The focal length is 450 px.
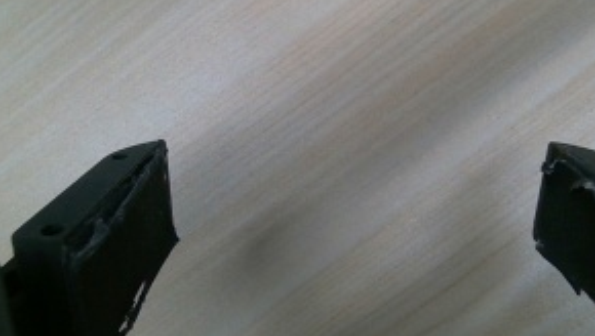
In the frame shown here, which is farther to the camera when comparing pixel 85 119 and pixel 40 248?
pixel 85 119

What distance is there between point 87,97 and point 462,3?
116 millimetres

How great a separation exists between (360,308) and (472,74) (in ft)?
0.23

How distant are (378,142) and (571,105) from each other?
53mm

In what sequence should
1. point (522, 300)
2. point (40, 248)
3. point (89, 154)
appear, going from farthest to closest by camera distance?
point (89, 154)
point (522, 300)
point (40, 248)

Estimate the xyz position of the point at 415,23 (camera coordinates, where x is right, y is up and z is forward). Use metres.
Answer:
(0.035, 0.042, 0.127)

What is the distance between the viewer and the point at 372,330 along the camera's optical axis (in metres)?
0.12

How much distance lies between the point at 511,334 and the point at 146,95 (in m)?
0.12

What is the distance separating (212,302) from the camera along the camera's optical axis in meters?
0.12

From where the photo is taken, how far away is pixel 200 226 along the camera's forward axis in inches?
4.94

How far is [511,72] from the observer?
12.1cm

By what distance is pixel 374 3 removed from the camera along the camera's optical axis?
0.13 meters

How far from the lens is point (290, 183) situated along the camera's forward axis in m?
0.12

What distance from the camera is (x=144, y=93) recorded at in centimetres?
13.5

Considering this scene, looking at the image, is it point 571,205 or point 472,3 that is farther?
point 472,3

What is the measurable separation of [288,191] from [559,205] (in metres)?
0.07

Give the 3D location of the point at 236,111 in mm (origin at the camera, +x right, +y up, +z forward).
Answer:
(-18, 17, 130)

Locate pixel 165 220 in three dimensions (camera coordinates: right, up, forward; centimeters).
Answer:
(-2.8, -1.1, 9.7)

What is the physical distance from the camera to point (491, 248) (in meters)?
0.11

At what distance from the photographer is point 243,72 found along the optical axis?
0.13 m

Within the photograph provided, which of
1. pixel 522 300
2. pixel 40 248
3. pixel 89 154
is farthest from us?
pixel 89 154

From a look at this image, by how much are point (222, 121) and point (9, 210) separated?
0.07 metres

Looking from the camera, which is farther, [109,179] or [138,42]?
[138,42]
